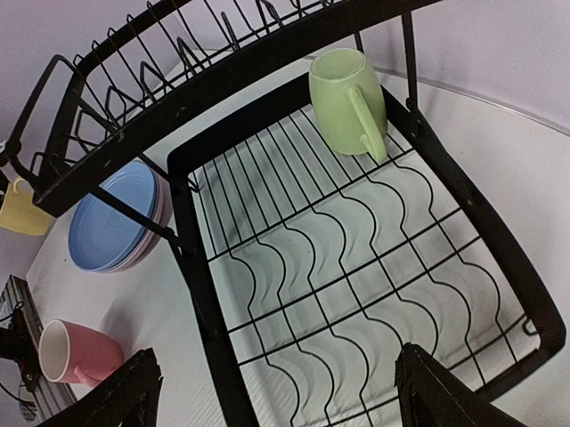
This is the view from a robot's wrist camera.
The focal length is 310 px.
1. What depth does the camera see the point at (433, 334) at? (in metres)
The point at (433, 334) sits about 0.238 metres away.
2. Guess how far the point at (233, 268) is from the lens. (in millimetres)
Looks like 344 millimetres.
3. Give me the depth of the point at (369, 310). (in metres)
That's 0.270 metres.
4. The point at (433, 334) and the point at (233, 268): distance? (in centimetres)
About 22.3 centimetres.
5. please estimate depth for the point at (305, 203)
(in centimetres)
Its depth is about 34.5 centimetres.
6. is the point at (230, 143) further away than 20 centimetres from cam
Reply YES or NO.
YES
